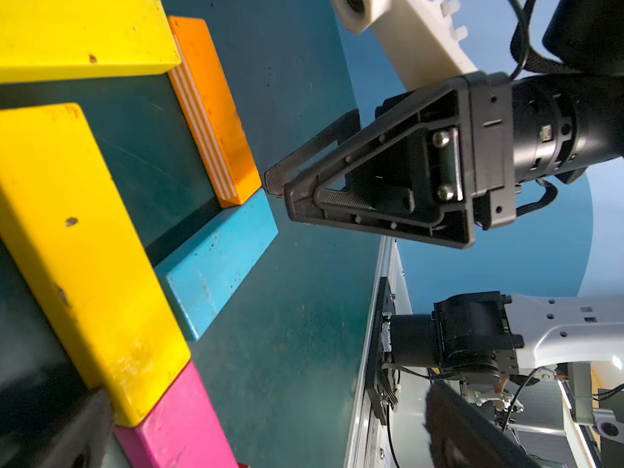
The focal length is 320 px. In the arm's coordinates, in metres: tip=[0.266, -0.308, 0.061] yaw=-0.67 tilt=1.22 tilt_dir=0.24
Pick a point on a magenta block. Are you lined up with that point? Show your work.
Magenta block: at (178, 437)
Going straight down, the gripper lands at: (183, 375)
Gap right in the image ≈ 0.000 m
Gap up in the image ≈ -0.018 m
Image right, in the arm's axes = (cos(yaw), sin(yaw)) = (cos(-0.67), sin(-0.67)) = (0.784, -0.621)
Image up, in the arm's axes = (-sin(yaw), cos(yaw)) = (0.621, 0.784)
Move = gap right · image right + gap up · image up = 0.000 · (0.784, -0.621) + (-0.018) · (0.621, 0.784) = (-0.011, -0.014) m
Target = tip + move = (0.266, -0.308) + (-0.011, -0.014) = (0.255, -0.322) m
Distance to move = √((-0.011)² + (-0.014)²) = 0.018 m
Lined up (within 0.02 m)? 0.018 < 0.02, so yes
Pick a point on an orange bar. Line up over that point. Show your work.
Orange bar: at (197, 77)
Going straight down, the gripper lands at: (183, 375)
Gap right in the image ≈ -0.010 m, after correcting for the viewing angle (in raw pixels, the point is right of the landing spot)
Gap up in the image ≈ 0.114 m
Image right, in the arm's axes = (cos(yaw), sin(yaw)) = (cos(-0.67), sin(-0.67)) = (0.784, -0.621)
Image up, in the arm's axes = (-sin(yaw), cos(yaw)) = (0.621, 0.784)
Move = gap right · image right + gap up · image up = -0.010 · (0.784, -0.621) + 0.114 · (0.621, 0.784) = (0.063, 0.096) m
Target = tip + move = (0.266, -0.308) + (0.063, 0.096) = (0.329, -0.212) m
Distance to move = √(0.063² + 0.096²) = 0.115 m
Lined up before moving (within 0.02 m)? 0.115 ≥ 0.02, so no
